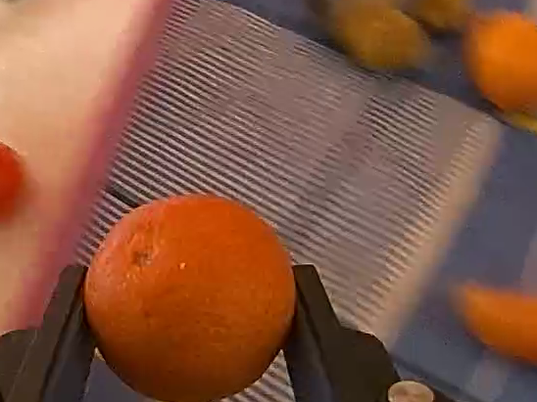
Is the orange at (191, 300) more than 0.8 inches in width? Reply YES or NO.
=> YES
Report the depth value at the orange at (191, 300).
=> About 9.3 centimeters
